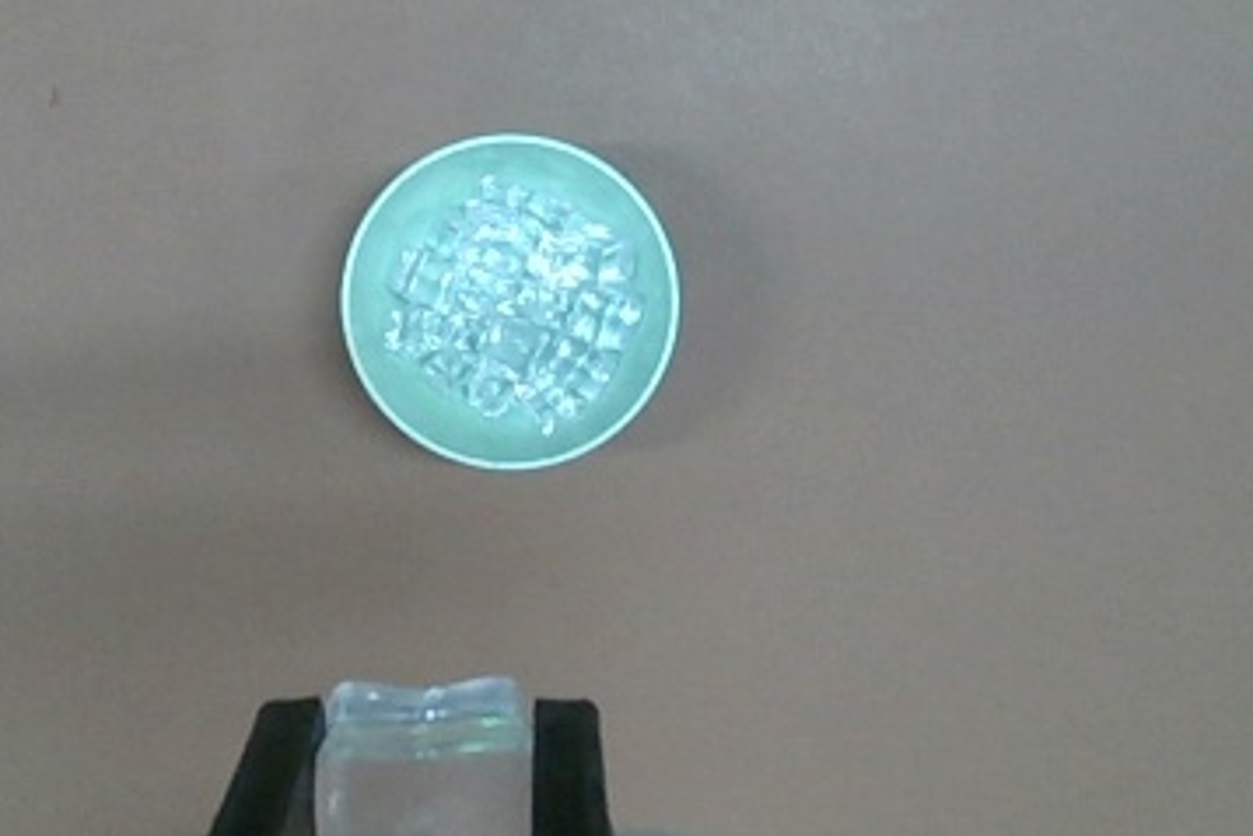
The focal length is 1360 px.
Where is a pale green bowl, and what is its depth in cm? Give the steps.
Location: (432, 187)
Endpoints: (341, 300), (677, 300)
Size in the image = 677 - 341 = 336 px
Real size ~ 13.5 cm
Distance = focal length * real size / size in the image = 1360 * 13.5 / 336 = 54.6 cm
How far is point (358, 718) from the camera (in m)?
0.151
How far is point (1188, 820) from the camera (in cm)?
60.9
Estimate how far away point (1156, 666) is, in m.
0.602
